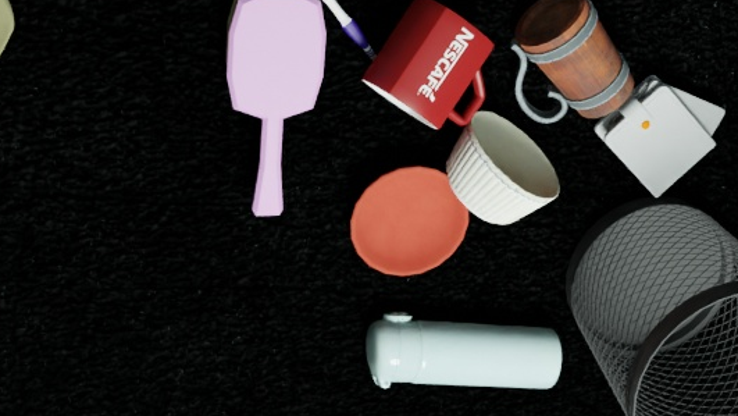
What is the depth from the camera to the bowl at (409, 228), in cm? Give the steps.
Edge pixels: (350, 222), (469, 222)
Real span across the view ≈ 12.2 cm
Span in pixels = 469 - 350 = 119 px
Focal length ≈ 1280 px
Depth = focal length × real span / span in pixels = 1280 × 12.2 / 119 = 131.2 cm
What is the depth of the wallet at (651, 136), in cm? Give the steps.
Edge pixels: (640, 183), (722, 108)
Real span across the view ≈ 11.7 cm
Span in pixels = √((722 - 640)² + (183 - 108)²) = 111 px
Depth = focal length × real span / span in pixels = 1280 × 11.7 / 111 = 134.9 cm
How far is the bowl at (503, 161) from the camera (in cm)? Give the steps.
Edge pixels: (473, 116), (555, 199)
Real span across the view ≈ 11.6 cm
Span in pixels = √((555 - 473)² + (199 - 116)²) = 117 px
Depth = focal length × real span / span in pixels = 1280 × 11.6 / 117 = 126.9 cm
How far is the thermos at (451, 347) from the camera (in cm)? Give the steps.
Edge pixels: (365, 351), (562, 353)
Real span across the view ≈ 21.0 cm
Span in pixels = √((562 - 365)² + (353 - 351)²) = 197 px
Depth = focal length × real span / span in pixels = 1280 × 21.0 / 197 = 136.4 cm
